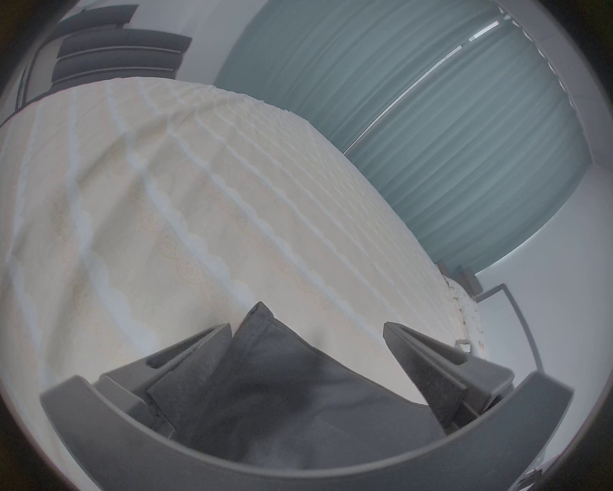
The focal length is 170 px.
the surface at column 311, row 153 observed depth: 50.2 centimetres
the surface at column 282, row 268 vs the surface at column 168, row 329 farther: the surface at column 282, row 268
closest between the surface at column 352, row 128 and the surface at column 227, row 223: the surface at column 227, row 223
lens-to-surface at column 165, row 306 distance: 8.8 centimetres
